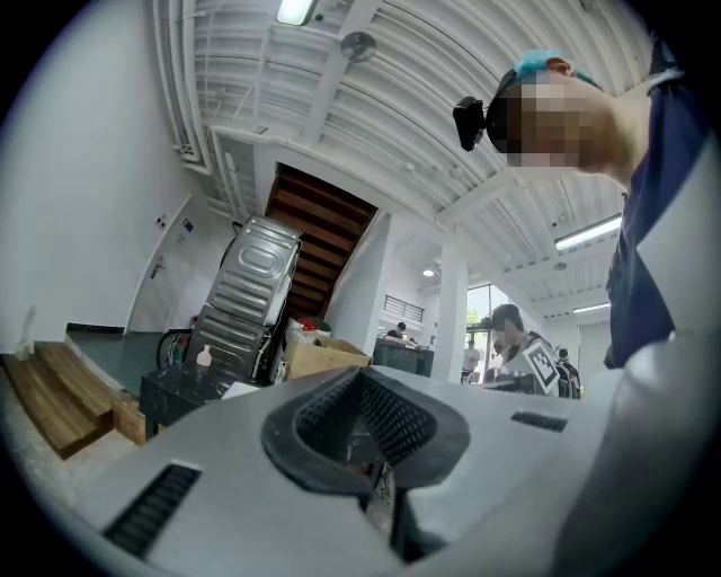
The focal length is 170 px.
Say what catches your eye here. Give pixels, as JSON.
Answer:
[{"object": "wooden steps", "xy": [52, 396]}]

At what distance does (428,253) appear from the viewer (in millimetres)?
2983

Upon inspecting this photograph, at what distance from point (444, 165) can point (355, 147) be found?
881 millimetres

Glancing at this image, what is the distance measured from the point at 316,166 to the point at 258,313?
1.440 m

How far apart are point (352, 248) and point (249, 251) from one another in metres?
1.374

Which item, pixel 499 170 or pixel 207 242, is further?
pixel 207 242

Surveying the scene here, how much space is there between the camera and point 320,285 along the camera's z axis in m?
2.793

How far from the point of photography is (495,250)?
7.337 feet

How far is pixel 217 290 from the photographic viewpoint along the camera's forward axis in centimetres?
104.0

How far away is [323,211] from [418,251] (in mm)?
1888

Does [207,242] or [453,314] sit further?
[207,242]

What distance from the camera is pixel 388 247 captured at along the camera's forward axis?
5.657 ft

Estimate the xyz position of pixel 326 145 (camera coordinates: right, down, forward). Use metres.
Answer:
(-0.337, -1.389, 1.383)

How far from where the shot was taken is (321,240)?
2203mm

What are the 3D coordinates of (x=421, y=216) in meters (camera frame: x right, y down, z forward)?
(0.691, -0.780, 1.771)

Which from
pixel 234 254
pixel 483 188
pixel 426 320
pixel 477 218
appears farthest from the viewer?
pixel 426 320

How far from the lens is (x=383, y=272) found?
5.337 feet

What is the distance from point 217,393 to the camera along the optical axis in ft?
1.591
